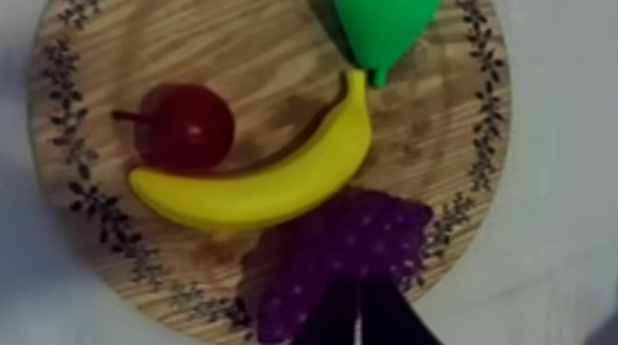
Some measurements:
Estimate the camera's range to pixel (226, 96). In metres, please. Tell me briefly.
I'd say 0.350 meters.
Pixel (513, 155) — depth (metres)? Tell me briefly.
Roughly 0.430 meters from the viewpoint.
How far apart are pixel (48, 156) and pixel (10, 37) in real space, point to point (metres)? Tell me briefly.
Just about 0.079 meters.
depth of pixel (464, 95) relative to pixel (42, 141), how much more
In metres, please. Tell me briefly.
About 0.104 meters.
